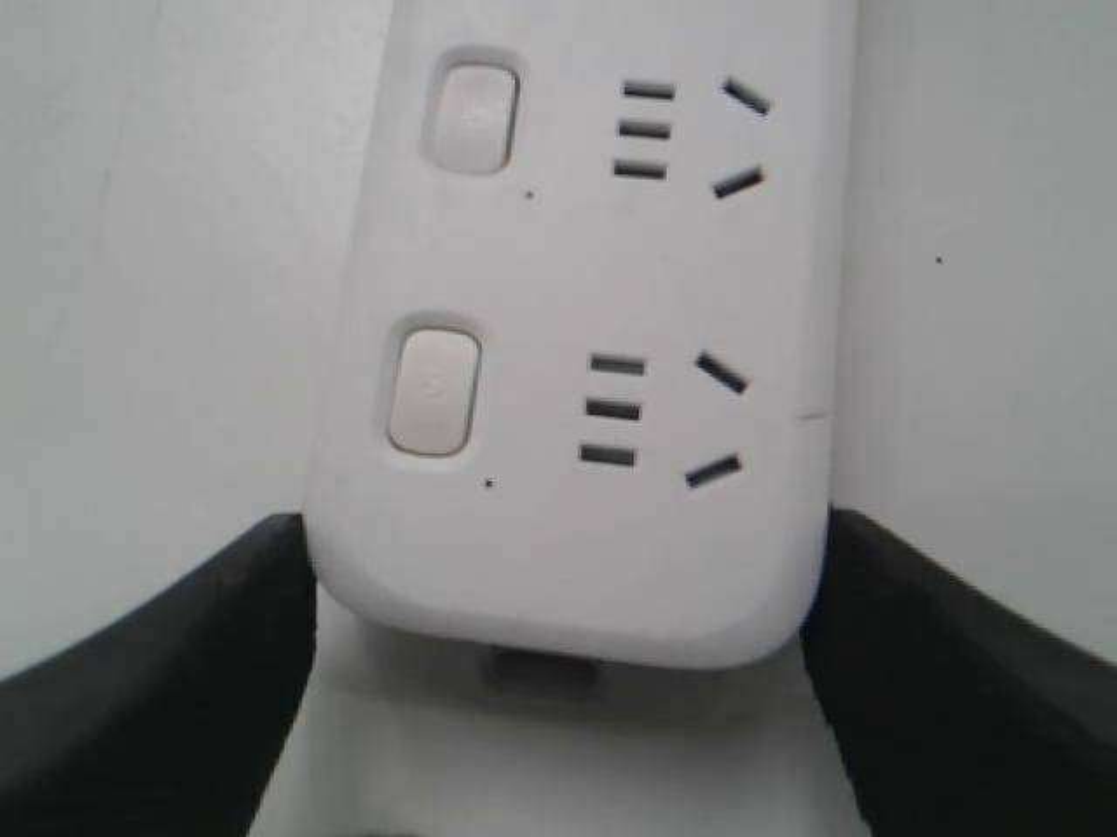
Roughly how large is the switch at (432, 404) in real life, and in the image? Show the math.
Actual size ≈ 1.6 cm
Opposite edges: (425, 453), (443, 331)
Apparent size = √((443 - 425)² + (453 - 331)²) = 123 px
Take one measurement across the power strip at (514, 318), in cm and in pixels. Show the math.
Actual size ≈ 6.5 cm
Opposite edges: (343, 309), (832, 337)
Apparent size = √((832 - 343)² + (337 - 309)²) = 490 px
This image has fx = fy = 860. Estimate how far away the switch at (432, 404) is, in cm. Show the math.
Distance = focal length × actual size / apparent size = 860 × 1.6 / 123 = 11.2 cm
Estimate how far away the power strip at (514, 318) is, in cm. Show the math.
Distance = focal length × actual size / apparent size = 860 × 6.5 / 490 = 11.4 cm
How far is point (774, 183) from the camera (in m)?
0.117
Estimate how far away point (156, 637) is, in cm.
8.6
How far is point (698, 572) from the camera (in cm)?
10.6
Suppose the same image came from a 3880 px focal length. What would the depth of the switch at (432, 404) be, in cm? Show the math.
Distance = focal length × actual size / apparent size = 3880 × 1.6 / 123 = 50.5 cm
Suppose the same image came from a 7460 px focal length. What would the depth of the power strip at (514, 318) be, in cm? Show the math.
Distance = focal length × actual size / apparent size = 7460 × 6.5 / 490 = 99.0 cm
